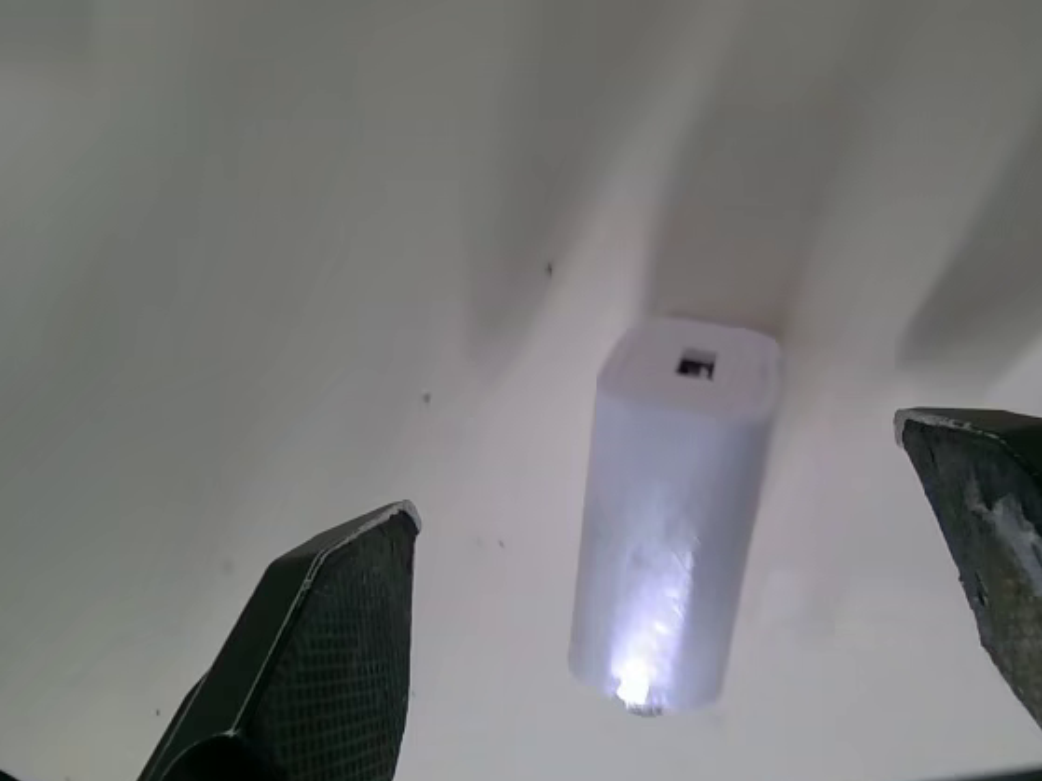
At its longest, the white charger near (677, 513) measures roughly 5.7 cm.
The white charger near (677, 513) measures 2.2 cm across.
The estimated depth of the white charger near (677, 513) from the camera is 9.2 cm.
